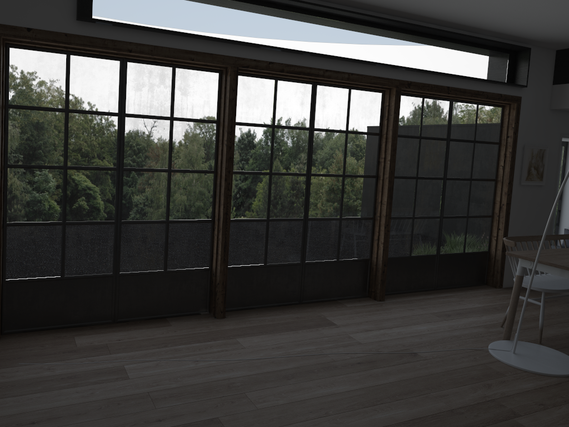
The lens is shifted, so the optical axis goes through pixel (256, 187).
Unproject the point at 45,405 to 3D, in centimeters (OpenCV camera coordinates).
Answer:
(-118, 123, 276)

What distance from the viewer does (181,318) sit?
13.9 feet

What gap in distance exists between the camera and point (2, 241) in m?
3.63

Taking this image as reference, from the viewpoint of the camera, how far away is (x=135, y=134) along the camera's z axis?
156 inches

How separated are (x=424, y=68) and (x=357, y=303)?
100 inches

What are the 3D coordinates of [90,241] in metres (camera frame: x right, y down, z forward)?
(-1.32, 0.43, 3.90)

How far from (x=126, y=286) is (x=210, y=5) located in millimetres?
2438

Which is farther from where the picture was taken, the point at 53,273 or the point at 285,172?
the point at 285,172

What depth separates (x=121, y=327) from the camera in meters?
3.97

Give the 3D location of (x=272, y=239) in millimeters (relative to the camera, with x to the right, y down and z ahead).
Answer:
(155, 494, 4604)

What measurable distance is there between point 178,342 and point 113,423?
1131 mm

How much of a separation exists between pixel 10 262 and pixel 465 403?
3.29 m

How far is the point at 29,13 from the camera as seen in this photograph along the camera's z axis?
3.43 m

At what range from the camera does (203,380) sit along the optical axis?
3148 mm

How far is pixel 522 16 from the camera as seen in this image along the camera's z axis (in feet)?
14.9

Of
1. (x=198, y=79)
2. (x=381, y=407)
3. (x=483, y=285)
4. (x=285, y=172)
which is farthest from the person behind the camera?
(x=483, y=285)

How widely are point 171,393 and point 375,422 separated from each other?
1205 millimetres

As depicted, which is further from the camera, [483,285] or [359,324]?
[483,285]

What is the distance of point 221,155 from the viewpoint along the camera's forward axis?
423 cm

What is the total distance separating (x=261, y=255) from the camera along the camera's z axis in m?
4.57

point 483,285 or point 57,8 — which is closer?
point 57,8

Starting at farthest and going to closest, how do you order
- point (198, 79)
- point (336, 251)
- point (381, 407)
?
point (336, 251) → point (198, 79) → point (381, 407)

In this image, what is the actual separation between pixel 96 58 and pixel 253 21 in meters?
1.38
